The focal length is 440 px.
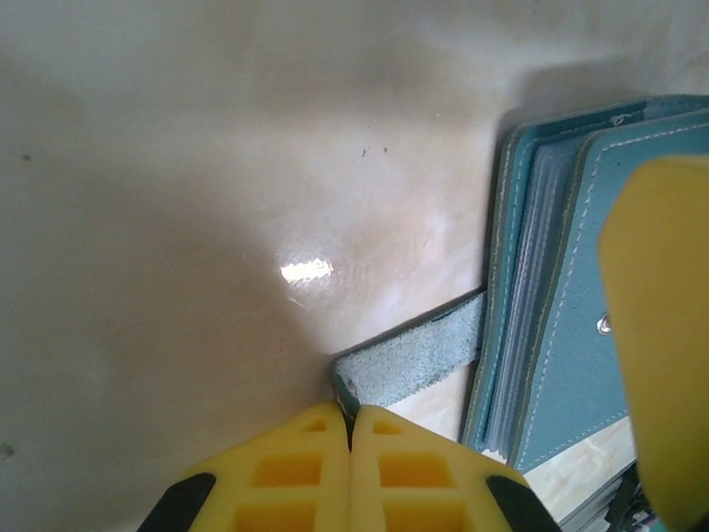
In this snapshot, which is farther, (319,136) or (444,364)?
(444,364)

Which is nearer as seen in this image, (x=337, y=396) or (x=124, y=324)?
(x=124, y=324)

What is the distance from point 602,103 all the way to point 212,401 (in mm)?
117

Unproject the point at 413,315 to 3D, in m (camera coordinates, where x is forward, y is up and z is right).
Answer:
(0.101, -0.011, 0.015)

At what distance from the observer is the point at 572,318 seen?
0.348ft

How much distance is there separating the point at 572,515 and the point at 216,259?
0.973 ft

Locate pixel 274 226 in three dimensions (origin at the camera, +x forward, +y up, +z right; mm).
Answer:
(72, 7, -12)

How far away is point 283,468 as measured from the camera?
7.4 centimetres

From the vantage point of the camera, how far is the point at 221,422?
8.2cm

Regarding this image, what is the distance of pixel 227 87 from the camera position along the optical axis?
0.06 meters

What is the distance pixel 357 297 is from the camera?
3.50 inches

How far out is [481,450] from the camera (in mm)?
134

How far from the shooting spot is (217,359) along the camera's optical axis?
0.248ft

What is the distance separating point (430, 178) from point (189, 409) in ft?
0.20

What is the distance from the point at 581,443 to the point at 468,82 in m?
0.20

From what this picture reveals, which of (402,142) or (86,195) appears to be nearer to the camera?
(86,195)

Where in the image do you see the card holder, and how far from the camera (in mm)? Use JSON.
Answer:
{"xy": [576, 333], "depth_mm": 110}

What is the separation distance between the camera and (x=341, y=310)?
0.09 meters
